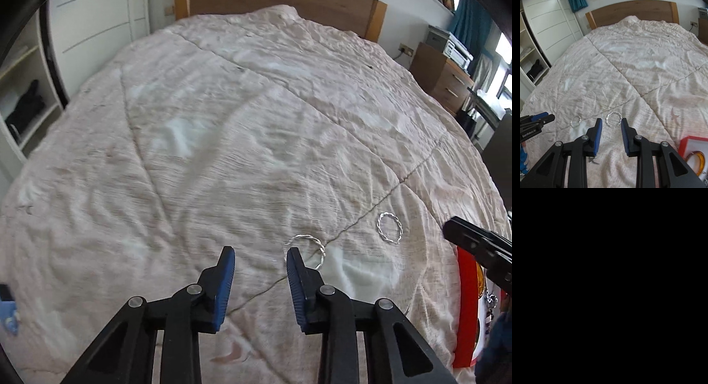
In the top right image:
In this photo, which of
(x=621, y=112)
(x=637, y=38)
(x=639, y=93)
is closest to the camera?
(x=621, y=112)

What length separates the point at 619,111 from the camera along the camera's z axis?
0.710 feet

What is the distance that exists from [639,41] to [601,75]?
1.274ft

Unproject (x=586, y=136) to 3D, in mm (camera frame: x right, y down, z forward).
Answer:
(-26, 40, 75)

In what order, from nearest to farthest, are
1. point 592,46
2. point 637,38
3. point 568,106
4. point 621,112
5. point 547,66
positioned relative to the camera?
point 621,112 < point 568,106 < point 637,38 < point 592,46 < point 547,66

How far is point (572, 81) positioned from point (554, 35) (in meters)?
1.17

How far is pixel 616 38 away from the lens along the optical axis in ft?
2.16

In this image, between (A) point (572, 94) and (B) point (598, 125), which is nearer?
(B) point (598, 125)

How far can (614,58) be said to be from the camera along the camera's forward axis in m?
0.40

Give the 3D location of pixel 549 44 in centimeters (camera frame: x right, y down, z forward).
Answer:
(-88.4, -70.1, 84.2)

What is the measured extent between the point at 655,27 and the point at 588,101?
0.94 metres

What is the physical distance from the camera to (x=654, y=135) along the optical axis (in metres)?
0.16

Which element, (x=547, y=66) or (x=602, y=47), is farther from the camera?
(x=547, y=66)

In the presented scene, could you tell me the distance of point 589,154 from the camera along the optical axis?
0.06 m

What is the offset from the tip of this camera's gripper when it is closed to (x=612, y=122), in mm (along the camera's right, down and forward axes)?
(-2, 26, 74)

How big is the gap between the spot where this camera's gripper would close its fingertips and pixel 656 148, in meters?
0.08

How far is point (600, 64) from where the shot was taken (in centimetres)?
38.8

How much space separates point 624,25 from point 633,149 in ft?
3.76

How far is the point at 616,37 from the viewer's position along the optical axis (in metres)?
0.66

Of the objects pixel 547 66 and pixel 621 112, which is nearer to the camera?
pixel 621 112

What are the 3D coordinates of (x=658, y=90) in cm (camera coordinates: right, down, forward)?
(12.1, -1.0, 22.1)

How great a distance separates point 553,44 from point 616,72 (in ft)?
4.04

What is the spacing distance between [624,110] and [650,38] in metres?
0.59

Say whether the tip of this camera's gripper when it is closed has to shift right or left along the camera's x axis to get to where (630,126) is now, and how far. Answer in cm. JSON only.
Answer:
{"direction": "right", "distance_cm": 3.8}

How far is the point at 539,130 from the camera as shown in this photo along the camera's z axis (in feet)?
0.37

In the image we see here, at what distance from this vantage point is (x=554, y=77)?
0.52 m

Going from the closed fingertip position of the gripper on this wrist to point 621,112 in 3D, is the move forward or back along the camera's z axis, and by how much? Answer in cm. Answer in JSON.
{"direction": "forward", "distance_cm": 8.4}
